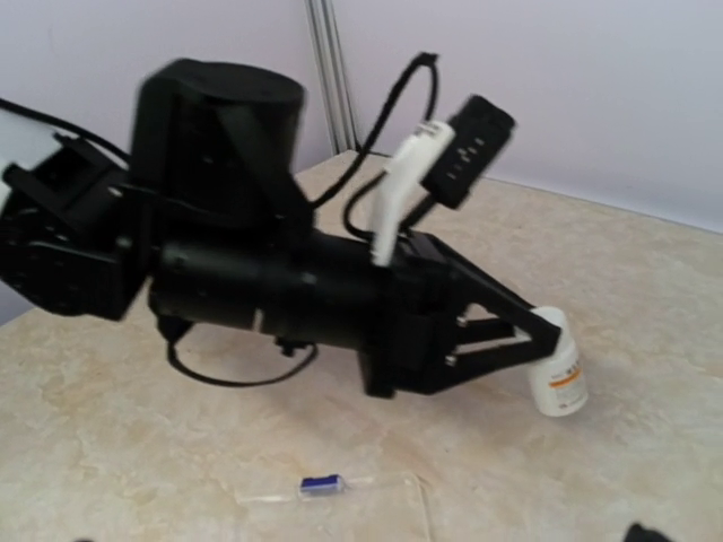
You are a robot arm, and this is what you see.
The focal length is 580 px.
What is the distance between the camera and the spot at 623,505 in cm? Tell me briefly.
Around 31.8 centimetres.
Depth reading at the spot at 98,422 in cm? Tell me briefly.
Around 46.0 centimetres.
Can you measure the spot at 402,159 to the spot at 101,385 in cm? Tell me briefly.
Somewhere around 38.6 centimetres.
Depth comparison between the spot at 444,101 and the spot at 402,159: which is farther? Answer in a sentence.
My answer is the spot at 444,101.
